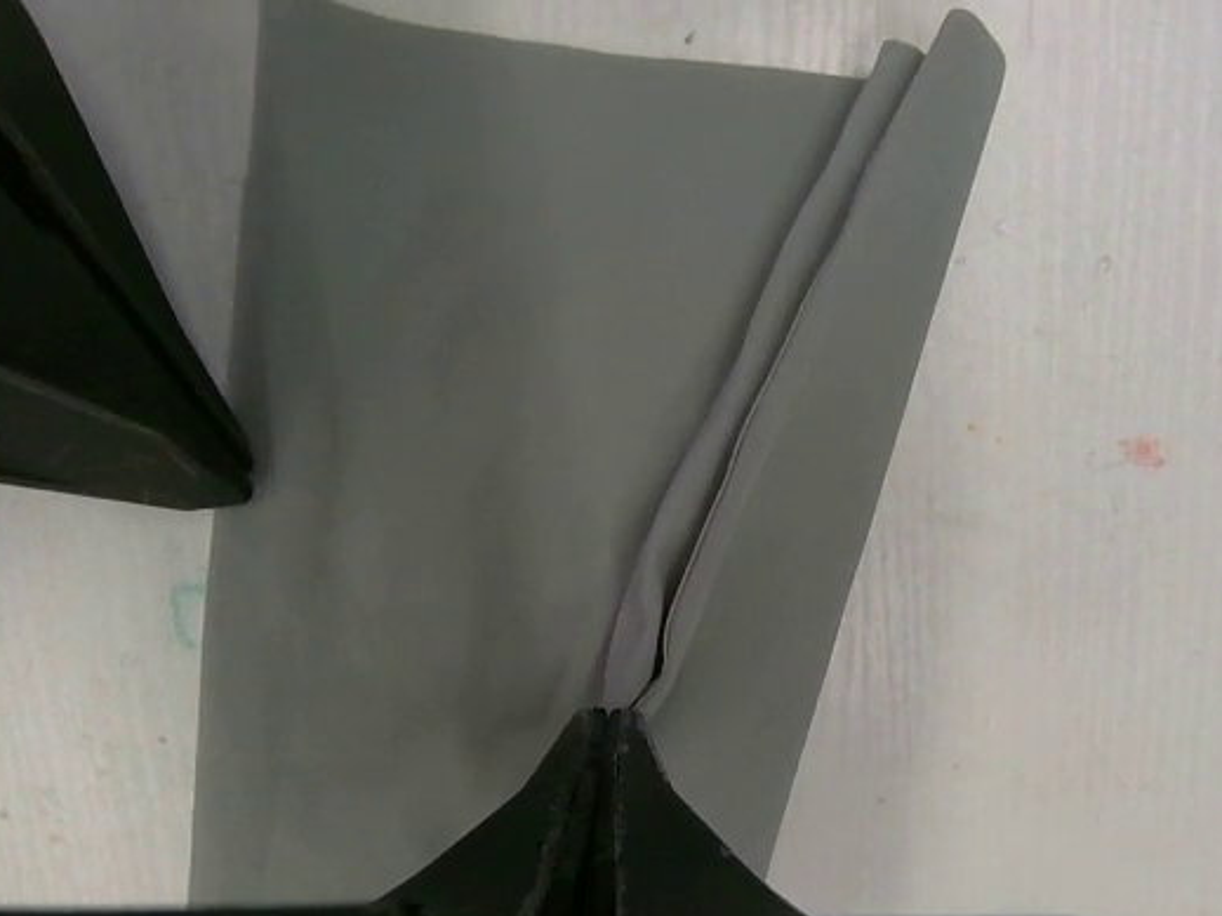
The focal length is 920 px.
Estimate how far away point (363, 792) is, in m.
0.173
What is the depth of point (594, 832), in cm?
9.4
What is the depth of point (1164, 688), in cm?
18.5
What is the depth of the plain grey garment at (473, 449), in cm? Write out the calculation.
Real span ≈ 11.2 cm
Edges: (250, 428), (876, 487)
Span in the image = √((876 - 250)² + (487 - 428)²) = 629 px
Depth = focal length × real span / span in the image = 920 × 11.2 / 629 = 16.4 cm
